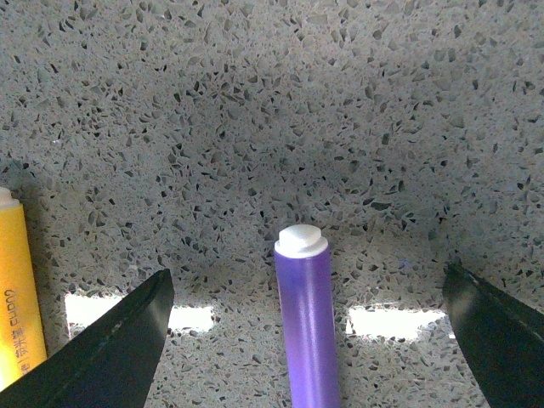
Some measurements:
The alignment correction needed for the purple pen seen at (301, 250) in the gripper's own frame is 0.0 inches left and 0.5 inches up.
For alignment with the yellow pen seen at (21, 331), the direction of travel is left.
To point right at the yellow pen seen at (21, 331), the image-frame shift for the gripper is down.
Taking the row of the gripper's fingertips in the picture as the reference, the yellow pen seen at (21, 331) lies below it.
